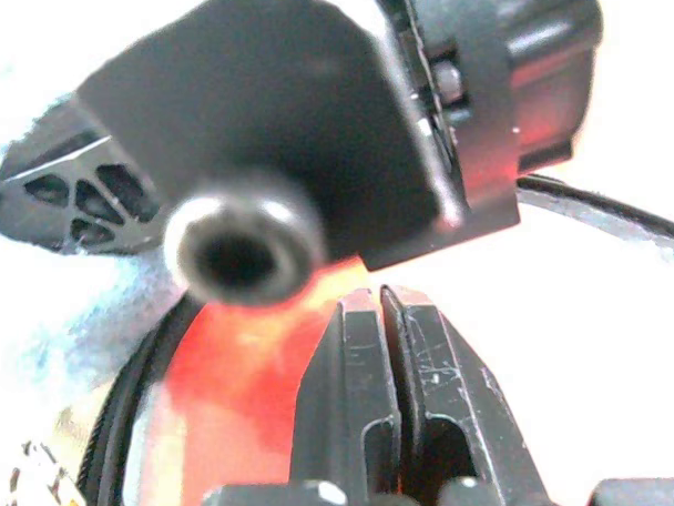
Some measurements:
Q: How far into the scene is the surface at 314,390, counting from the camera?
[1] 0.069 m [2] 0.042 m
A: [1]
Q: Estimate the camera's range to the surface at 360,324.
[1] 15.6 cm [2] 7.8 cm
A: [2]
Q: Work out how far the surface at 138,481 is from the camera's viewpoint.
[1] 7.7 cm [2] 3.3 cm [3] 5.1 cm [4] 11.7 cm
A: [4]
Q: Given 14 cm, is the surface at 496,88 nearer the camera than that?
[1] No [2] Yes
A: [2]
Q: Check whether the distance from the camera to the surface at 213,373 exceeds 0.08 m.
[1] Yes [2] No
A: [1]
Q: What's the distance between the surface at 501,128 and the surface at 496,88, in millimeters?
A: 6 mm
